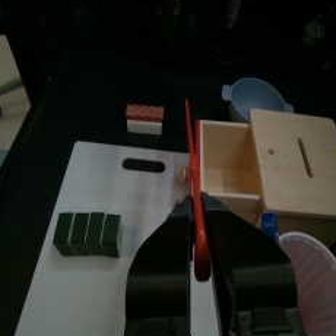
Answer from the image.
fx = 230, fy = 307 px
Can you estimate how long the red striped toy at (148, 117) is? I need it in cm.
That's around 6.9 centimeters.
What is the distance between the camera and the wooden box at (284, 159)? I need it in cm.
Its depth is about 31.2 centimeters.
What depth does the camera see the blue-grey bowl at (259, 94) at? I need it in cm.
I'd say 50.6 centimeters.
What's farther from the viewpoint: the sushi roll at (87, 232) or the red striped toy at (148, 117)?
The red striped toy is farther.
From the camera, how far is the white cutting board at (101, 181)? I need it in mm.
That's 401 millimeters.
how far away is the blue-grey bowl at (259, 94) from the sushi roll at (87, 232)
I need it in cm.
roughly 40.6 centimeters
